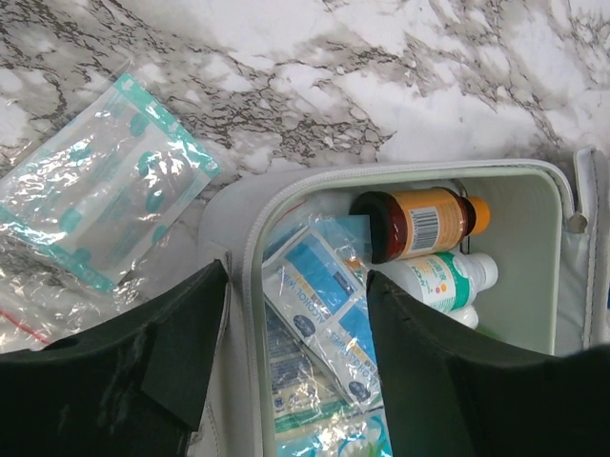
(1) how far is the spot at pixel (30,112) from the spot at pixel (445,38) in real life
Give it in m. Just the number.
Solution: 0.277
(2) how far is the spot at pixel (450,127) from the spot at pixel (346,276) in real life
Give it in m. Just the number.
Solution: 0.161
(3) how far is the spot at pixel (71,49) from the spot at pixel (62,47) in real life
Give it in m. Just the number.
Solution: 0.004
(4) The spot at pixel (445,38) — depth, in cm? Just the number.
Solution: 28.6
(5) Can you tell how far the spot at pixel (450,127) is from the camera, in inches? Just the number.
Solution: 11.7
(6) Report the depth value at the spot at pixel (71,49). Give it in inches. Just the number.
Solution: 6.8
